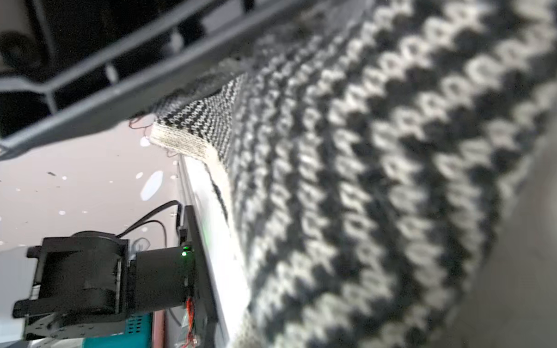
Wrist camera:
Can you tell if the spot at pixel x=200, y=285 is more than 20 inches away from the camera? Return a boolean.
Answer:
False
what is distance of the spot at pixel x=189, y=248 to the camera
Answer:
16.5 inches.
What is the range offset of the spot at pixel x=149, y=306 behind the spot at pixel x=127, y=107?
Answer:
11.8 inches.
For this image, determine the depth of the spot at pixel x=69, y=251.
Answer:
14.1 inches.
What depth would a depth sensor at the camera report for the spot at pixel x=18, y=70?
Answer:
2.8 inches.
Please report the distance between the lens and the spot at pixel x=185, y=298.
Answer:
15.2 inches.
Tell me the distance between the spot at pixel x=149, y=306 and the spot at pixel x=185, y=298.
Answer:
1.4 inches.
